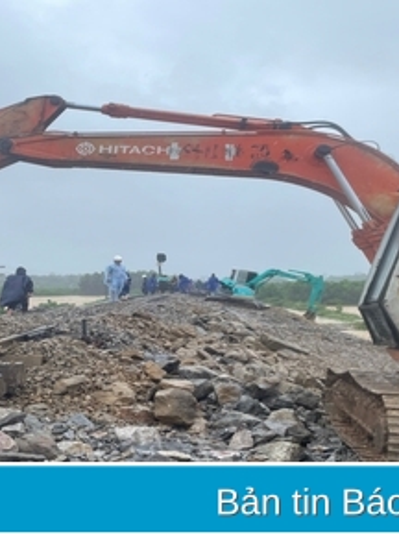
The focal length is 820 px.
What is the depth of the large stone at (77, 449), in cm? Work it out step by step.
Edges: (58, 448), (92, 449)
True size ≈ 21.2 cm
Apparent size = √((92 - 58)² + (449 - 448)²) = 34 px
Depth = focal length · true size / apparent size = 820 · 21.2 / 34 = 511.3 cm
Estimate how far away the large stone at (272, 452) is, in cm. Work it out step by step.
Edges: (250, 451), (302, 451)
True size ≈ 31.6 cm
Apparent size = 302 - 250 = 52 px
Depth = focal length · true size / apparent size = 820 · 31.6 / 52 = 498.3 cm
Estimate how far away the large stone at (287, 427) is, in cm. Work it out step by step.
Edges: (267, 416), (311, 435)
True size ≈ 32.3 cm
Apparent size = √((311 - 267)² + (435 - 416)²) = 48 px
Depth = focal length · true size / apparent size = 820 · 32.3 / 48 = 551.8 cm
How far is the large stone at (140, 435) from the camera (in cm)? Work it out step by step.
Edges: (114, 434), (160, 436)
True size ≈ 29.6 cm
Apparent size = √((160 - 114)² + (436 - 434)²) = 46 px
Depth = focal length · true size / apparent size = 820 · 29.6 / 46 = 527.7 cm
